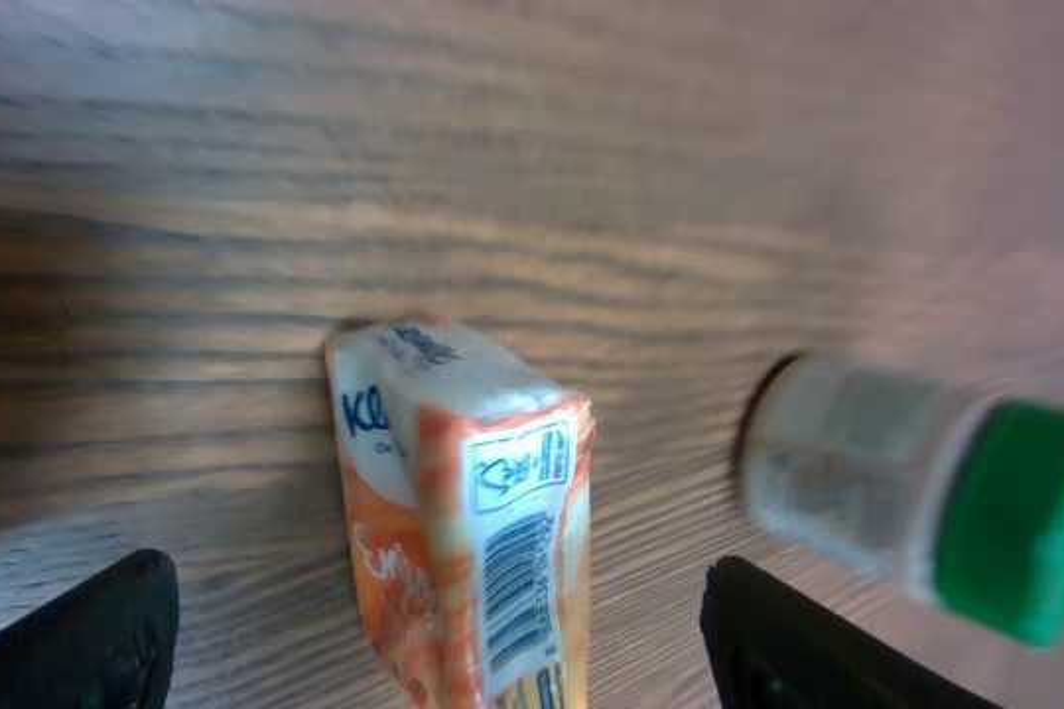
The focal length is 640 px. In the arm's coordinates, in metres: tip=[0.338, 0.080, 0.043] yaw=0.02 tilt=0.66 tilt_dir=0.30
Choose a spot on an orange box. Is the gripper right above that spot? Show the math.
Orange box: pixel (462, 430)
Spot straight below the gripper: (445, 586)
Gap right in the image ≈ -0.002 m
Gap up in the image ≈ 0.027 m
Image right, in the arm's axes = (cos(yaw), sin(yaw)) = (cos(0.02), sin(0.02)) = (1.000, 0.020)
Image up, in the arm's axes = (-sin(yaw), cos(yaw)) = (-0.020, 1.000)
Move = gap right · image right + gap up · image up = -0.002 · (1.000, 0.020) + 0.027 · (-0.020, 1.000) = (-0.003, 0.027) m
Target = tip + move = (0.338, 0.080) + (-0.003, 0.027) = (0.335, 0.107) m
Length of the move = √((-0.003)² + 0.027²) = 0.027 m
Lined up (within 0.02 m)? 0.027 ≥ 0.02, so no
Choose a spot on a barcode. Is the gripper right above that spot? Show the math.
Barcode: pixel (519, 593)
Spot straight below the gripper: (445, 586)
Gap right in the image ≈ 0.004 m
Gap up in the image ≈ 0.004 m
Image right, in the arm's axes = (cos(yaw), sin(yaw)) = (cos(0.02), sin(0.02)) = (1.000, 0.020)
Image up, in the arm's axes = (-sin(yaw), cos(yaw)) = (-0.020, 1.000)
Move = gap right · image right + gap up · image up = 0.004 · (1.000, 0.020) + 0.004 · (-0.020, 1.000) = (0.004, 0.004) m
Target = tip + move = (0.338, 0.080) + (0.004, 0.004) = (0.342, 0.084) m
Length of the move = √(0.004² + 0.004²) = 0.006 m
Lined up (within 0.02 m)? 0.006 < 0.02, so yes
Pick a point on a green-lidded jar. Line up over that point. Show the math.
Green-lidded jar: pixel (913, 473)
Spot straight below the gripper: (445, 586)
Gap right in the image ≈ 0.151 m
Gap up in the image ≈ -0.019 m, ignoring height (the point only appears above the landing spot because of the viewpoint)
Image right, in the arm's axes = (cos(yaw), sin(yaw)) = (cos(0.02), sin(0.02)) = (1.000, 0.020)
Image up, in the arm's axes = (-sin(yaw), cos(yaw)) = (-0.020, 1.000)
Move = gap right · image right + gap up · image up = 0.151 · (1.000, 0.020) + (-0.019) · (-0.020, 1.000) = (0.151, -0.016) m
Target = tip + move = (0.338, 0.080) + (0.151, -0.016) = (0.489, 0.064) m
Length of the move = √(0.151² + (-0.016)²) = 0.152 m
Already lined up (within 0.02 m)? 0.152 ≥ 0.02, so no
